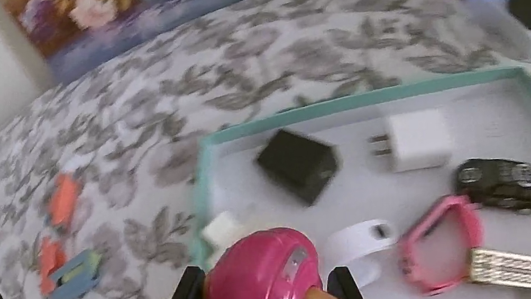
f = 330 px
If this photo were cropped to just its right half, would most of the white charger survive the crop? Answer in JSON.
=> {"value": "yes"}
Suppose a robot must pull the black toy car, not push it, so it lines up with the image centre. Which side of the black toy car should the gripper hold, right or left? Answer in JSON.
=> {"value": "left"}
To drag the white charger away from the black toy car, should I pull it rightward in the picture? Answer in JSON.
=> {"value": "no"}
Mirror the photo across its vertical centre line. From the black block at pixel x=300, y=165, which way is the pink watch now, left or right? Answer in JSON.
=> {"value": "left"}
